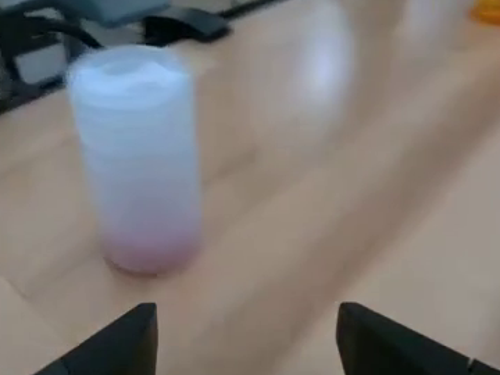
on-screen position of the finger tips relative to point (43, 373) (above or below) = above
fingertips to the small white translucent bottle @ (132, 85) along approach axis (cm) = 2.1
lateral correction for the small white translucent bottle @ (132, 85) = left
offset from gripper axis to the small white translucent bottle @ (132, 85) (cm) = 2.8 left, 5.3 up
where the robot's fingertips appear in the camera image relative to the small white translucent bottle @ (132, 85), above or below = below
